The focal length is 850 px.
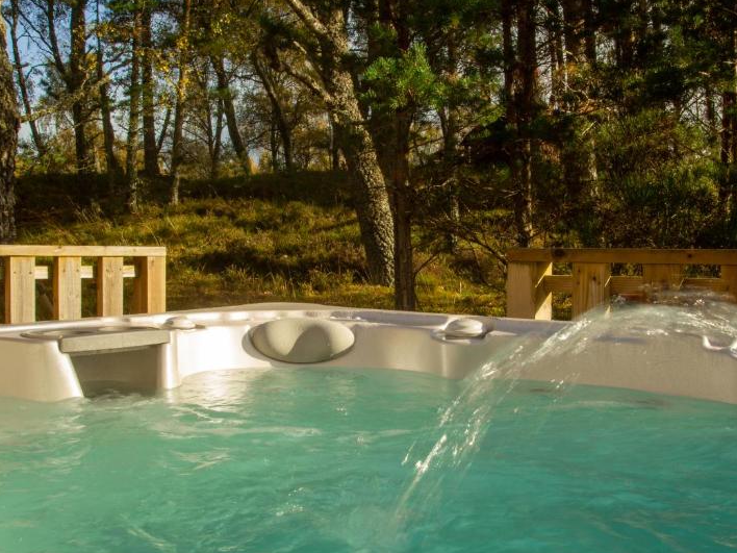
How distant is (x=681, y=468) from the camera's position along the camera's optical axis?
213cm

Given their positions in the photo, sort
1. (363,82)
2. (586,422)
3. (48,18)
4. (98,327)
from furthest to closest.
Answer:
(48,18) → (363,82) → (98,327) → (586,422)

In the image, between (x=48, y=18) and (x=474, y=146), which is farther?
(x=48, y=18)

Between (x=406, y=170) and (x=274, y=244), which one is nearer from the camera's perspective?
(x=406, y=170)

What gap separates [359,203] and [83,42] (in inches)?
202

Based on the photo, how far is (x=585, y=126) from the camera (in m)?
5.36

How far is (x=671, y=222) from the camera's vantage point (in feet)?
16.4

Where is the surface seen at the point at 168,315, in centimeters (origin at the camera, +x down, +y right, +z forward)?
(16, -83, 354)

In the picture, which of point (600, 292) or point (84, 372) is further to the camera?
point (600, 292)

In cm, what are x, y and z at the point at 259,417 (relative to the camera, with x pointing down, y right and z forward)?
(45, -35, 271)

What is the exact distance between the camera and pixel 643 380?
2873mm

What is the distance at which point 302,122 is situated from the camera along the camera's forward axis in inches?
678

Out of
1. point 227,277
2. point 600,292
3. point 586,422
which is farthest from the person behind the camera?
point 227,277

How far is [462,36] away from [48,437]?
366cm

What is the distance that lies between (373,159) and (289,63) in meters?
7.90

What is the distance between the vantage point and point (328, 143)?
1599 cm

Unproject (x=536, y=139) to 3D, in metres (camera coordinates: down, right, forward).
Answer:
(-0.84, 1.03, 5.25)

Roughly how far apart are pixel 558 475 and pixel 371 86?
3467 mm

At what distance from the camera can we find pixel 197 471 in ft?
7.04

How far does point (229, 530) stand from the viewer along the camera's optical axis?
1757 millimetres

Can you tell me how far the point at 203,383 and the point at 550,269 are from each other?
6.62 ft

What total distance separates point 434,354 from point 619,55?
3.31 metres

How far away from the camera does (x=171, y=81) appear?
8.97m
